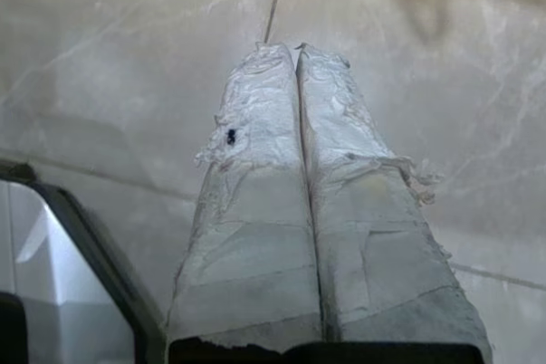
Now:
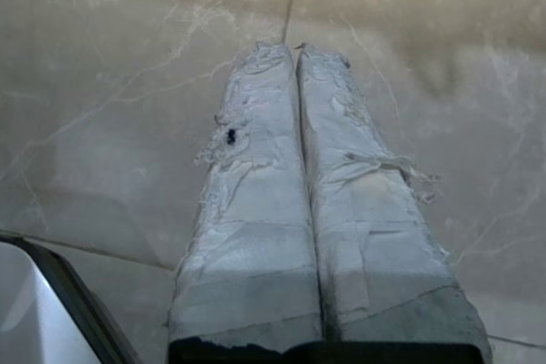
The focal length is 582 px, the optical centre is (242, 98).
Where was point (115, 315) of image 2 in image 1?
[113, 233]
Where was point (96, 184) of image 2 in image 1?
[95, 111]
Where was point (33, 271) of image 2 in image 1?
[44, 211]
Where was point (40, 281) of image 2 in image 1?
[51, 220]
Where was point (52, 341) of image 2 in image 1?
[63, 272]
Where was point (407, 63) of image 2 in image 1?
[400, 8]
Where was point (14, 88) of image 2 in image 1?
[13, 13]
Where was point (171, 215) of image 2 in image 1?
[166, 144]
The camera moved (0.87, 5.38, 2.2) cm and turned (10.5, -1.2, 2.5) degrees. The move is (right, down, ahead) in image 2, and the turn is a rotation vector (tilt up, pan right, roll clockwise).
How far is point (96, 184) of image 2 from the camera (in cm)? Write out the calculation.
Match in image 1: (95, 111)
Lens distortion: small
Corrected for the turn = (95, 111) rotated by (-10.5, 1.2, -2.5) degrees = (108, 225)
Parallax in y = 225 - 184 = 41 px
Pixels from centre = 225 - 98 = 127 px
Depth = (focal length * move down - pixels from centre * move ahead) / parallax = (582 * 5.38 - 127 * 2.2) / 41 = (3131.16 - 279.4) / 41 = 2851.76 / 41 = 69.6 cm
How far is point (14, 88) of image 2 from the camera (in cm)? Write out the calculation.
Match in image 1: (13, 13)
Lens distortion: small
Corrected for the turn = (13, 13) rotated by (-10.5, 1.2, -2.5) degrees = (28, 130)
Parallax in y = 130 - 88 = 42 px
Pixels from centre = 130 - 98 = 32 px
Depth = (focal length * move down - pixels from centre * move ahead) / parallax = (582 * 5.38 - 32 * 2.2) / 42 = (3131.16 - 70.4) / 42 = 3060.76 / 42 = 72.9 cm
